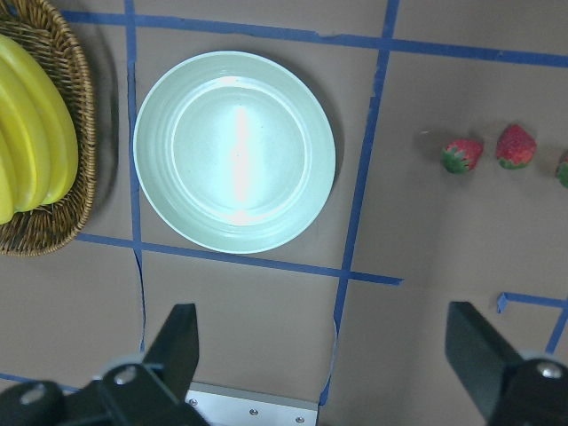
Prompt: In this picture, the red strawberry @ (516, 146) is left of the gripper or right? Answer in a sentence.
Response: For alignment with the red strawberry @ (516, 146), the direction of travel is right.

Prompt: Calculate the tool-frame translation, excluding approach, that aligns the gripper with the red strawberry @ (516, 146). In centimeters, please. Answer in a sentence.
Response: In gripper coordinates, pointing the fingers straight at the red strawberry @ (516, 146) calls for a shift of 18.0 cm to the right and 5.2 cm up.

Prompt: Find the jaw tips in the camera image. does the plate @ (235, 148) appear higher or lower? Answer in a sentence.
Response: In the camera image, the plate @ (235, 148) appears higher than the jaw tips.

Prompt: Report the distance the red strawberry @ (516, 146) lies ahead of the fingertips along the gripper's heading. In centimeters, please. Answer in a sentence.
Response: Counting only the direction the gripper points, the red strawberry @ (516, 146) is ahead of the jaw tips by 22.2 cm.

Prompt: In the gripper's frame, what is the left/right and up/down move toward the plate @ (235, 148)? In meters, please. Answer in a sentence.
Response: To center the plate @ (235, 148) on the tool axis, the gripper moves 0.072 m to the left and 0.047 m up.

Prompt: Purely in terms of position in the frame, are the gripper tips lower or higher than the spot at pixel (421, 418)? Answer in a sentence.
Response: In the frame, the gripper tips appear higher than the spot at pixel (421, 418).

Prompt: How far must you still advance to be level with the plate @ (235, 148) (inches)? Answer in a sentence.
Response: The approach depth from the fingertips to the plate @ (235, 148) is about 10.5 in.

